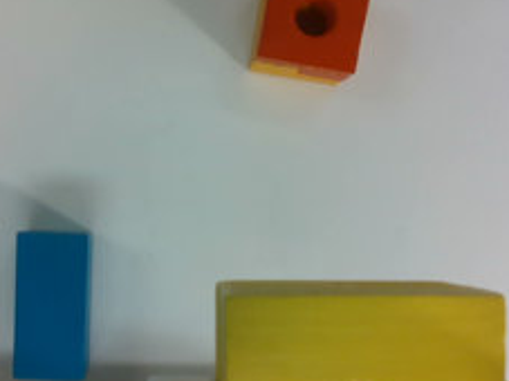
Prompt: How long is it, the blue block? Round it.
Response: approx. 6 centimetres

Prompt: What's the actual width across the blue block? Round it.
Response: approx. 3 centimetres

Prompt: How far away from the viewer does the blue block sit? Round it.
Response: approx. 28 centimetres

